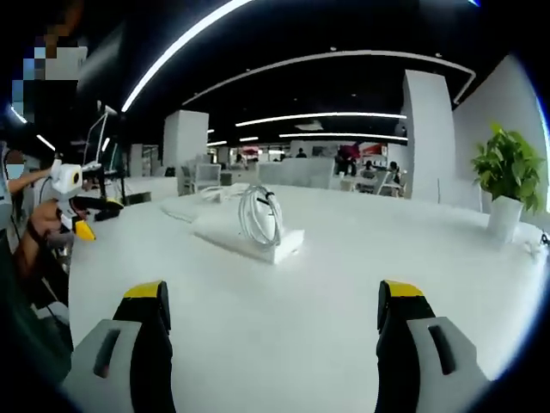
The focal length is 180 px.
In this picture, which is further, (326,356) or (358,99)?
(358,99)

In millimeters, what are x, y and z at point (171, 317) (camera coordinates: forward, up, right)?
(124, -103, -95)

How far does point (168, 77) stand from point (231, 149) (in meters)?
2.75

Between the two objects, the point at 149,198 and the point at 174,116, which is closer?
the point at 149,198

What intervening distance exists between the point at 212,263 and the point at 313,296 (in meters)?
0.14

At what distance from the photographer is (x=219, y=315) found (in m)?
0.14

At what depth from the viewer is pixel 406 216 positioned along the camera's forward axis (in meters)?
0.47

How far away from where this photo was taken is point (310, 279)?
202 mm

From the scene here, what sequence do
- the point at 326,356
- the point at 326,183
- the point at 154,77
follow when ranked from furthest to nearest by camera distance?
the point at 154,77, the point at 326,183, the point at 326,356

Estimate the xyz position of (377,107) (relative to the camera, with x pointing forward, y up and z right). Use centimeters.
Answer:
(325.5, 224.6, 236.9)

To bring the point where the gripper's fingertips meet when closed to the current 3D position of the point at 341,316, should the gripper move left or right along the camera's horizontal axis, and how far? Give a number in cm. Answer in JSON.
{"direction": "right", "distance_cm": 5.0}

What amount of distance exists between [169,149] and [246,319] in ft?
16.34

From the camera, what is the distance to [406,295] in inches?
2.94

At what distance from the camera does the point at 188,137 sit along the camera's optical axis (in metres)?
4.01

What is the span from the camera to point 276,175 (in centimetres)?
169.2

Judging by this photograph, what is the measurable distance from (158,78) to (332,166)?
151.45 inches

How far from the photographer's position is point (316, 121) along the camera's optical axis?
4.44 metres

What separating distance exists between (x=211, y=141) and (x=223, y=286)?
551.3 cm

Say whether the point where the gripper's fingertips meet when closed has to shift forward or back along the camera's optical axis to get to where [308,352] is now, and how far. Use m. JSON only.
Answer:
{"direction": "back", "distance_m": 0.027}

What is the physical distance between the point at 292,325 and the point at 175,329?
102mm

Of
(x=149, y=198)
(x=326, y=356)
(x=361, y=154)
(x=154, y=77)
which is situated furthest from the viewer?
(x=361, y=154)

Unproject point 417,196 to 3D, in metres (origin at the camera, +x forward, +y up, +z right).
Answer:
(2.000, 0.129, 2.022)

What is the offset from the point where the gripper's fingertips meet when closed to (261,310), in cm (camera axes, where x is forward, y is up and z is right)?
(2.3, -4.3, -2.3)

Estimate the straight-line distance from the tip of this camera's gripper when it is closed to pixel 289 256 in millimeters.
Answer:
133

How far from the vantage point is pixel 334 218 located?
46.4 cm

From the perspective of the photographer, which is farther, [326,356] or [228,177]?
[228,177]

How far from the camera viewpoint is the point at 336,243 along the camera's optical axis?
306 millimetres
